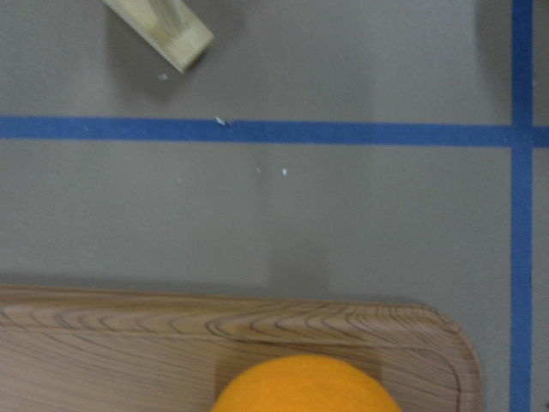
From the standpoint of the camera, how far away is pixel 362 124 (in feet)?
0.585

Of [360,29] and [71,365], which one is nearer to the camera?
[71,365]

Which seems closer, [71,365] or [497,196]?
[71,365]

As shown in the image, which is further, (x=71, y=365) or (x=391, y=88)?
(x=391, y=88)

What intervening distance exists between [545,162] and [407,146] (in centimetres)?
6.5

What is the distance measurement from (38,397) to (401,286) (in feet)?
0.518

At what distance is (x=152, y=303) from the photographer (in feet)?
0.540

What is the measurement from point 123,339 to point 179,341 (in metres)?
0.022

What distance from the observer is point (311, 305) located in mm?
170

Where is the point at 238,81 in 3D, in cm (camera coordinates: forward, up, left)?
(17.6, 5.6, 1.6)

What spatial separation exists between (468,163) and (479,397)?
10.1cm

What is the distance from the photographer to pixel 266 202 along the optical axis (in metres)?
0.176

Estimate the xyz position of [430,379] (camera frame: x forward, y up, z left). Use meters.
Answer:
(0.165, -0.072, -0.065)

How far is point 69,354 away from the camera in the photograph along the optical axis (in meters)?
0.158

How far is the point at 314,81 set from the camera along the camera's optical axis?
0.582 ft

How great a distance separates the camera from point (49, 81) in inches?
6.74

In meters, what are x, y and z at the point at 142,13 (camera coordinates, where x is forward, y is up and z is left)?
(0.150, 0.073, 0.050)

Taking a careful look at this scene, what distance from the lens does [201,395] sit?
0.161 m

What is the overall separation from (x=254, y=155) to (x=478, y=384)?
0.137 metres

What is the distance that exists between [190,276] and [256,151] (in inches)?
2.45

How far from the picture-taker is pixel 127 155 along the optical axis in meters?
0.173
